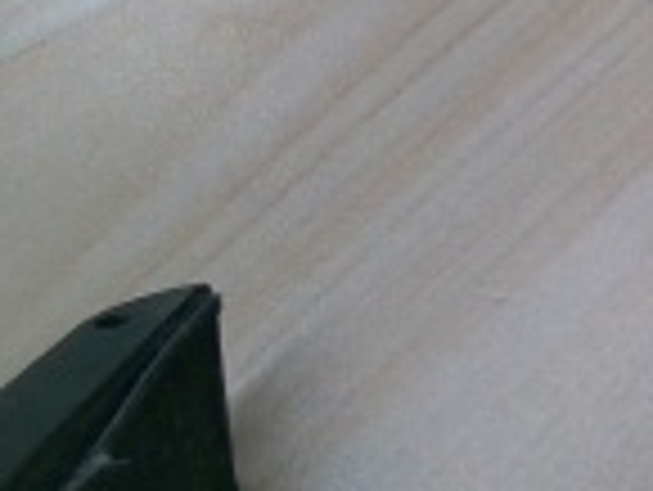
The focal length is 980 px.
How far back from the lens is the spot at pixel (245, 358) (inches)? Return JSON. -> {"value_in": 4.7}
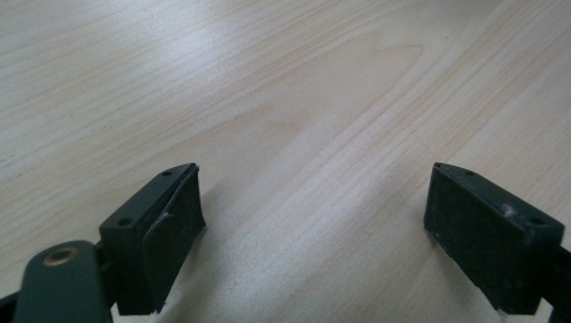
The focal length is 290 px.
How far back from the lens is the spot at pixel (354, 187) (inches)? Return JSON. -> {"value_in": 4.5}
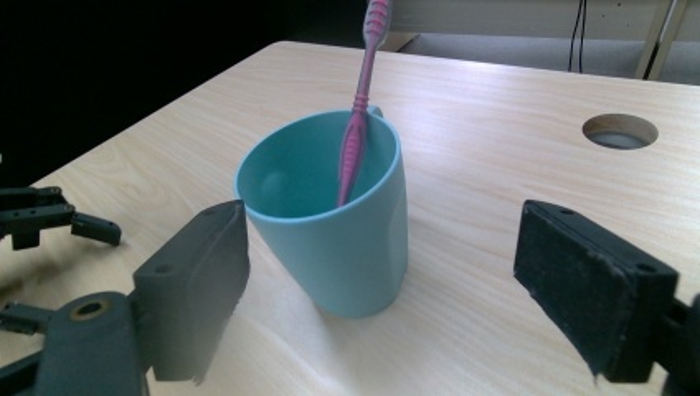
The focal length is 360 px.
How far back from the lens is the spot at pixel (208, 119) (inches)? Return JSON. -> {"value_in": 19.0}
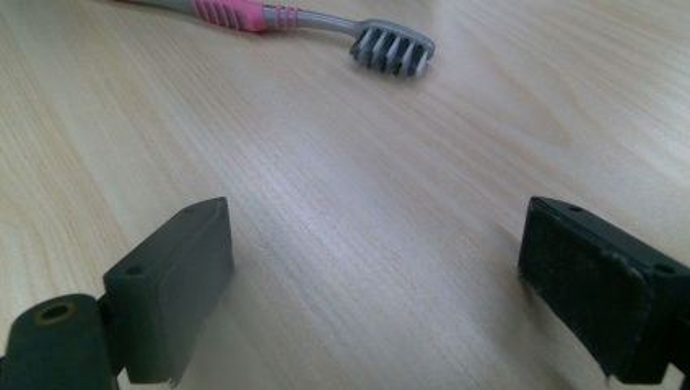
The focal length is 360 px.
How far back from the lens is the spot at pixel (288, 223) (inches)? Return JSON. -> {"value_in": 4.3}
